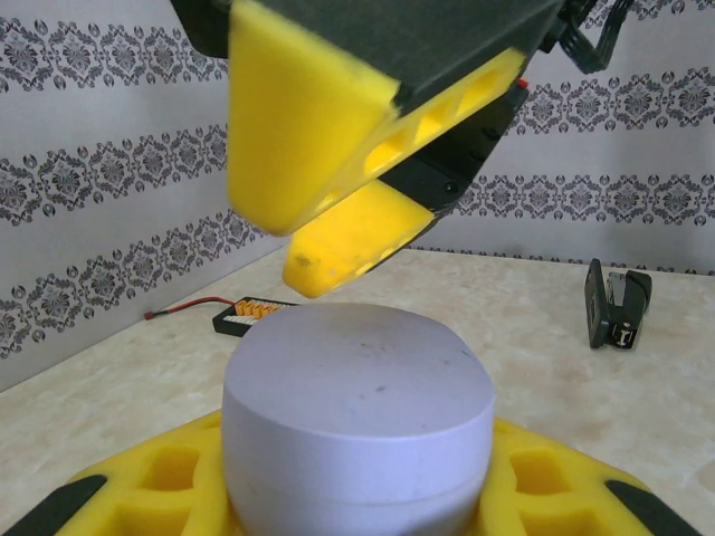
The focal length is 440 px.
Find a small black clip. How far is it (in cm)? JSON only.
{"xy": [617, 304], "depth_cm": 45.4}
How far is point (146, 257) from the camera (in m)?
0.61
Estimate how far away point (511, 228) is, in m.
0.74
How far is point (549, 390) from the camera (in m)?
0.38
